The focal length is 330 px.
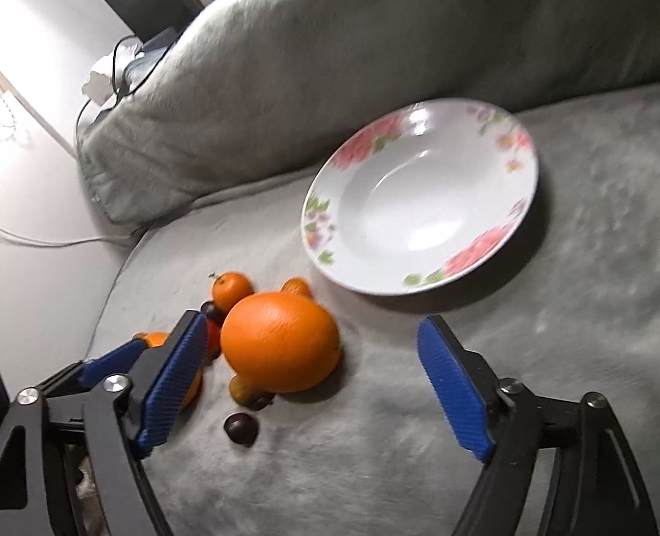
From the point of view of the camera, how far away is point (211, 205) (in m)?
0.44

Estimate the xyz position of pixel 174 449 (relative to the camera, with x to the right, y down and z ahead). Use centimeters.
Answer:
(-12.7, 15.8, 22.7)

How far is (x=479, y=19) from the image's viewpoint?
6.91 inches

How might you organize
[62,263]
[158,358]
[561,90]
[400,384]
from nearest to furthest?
[158,358] < [400,384] < [561,90] < [62,263]

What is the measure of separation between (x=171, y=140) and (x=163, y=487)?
364 millimetres

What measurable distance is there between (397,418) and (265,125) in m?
0.27

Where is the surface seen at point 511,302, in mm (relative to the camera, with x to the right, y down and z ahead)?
(103, 22, 168)

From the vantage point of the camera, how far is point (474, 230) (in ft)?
0.63

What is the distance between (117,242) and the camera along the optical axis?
0.50 metres

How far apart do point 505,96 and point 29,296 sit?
65.1 centimetres

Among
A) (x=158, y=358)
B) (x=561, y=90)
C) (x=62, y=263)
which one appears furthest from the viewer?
(x=62, y=263)

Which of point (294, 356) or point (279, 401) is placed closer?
point (294, 356)

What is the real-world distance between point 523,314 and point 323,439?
135 mm

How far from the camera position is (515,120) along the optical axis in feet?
0.76

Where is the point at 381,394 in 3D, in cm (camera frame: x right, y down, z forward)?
(3.0, 7.4, 18.1)

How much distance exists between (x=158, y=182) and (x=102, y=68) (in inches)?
7.54

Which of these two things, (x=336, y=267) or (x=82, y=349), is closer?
(x=336, y=267)

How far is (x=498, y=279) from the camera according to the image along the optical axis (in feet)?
0.59

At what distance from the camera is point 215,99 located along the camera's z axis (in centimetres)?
27.4

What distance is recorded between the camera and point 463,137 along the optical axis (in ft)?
0.77

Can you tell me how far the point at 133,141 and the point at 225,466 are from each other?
1.298ft

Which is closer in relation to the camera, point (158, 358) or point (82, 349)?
point (158, 358)

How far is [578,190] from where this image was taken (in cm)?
17.2
